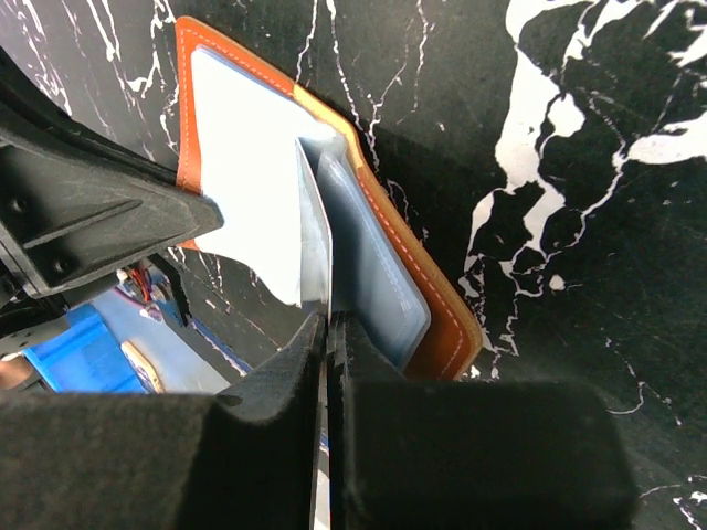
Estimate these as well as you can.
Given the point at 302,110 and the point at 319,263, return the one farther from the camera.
the point at 319,263
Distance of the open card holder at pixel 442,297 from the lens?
around 0.128 meters
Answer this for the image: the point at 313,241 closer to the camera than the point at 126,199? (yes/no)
yes
